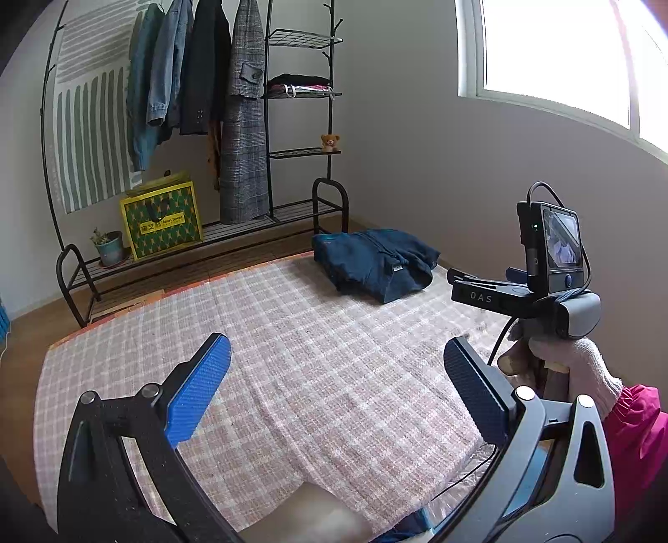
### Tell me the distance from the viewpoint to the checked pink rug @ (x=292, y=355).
429 mm

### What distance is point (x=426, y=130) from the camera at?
1137 mm

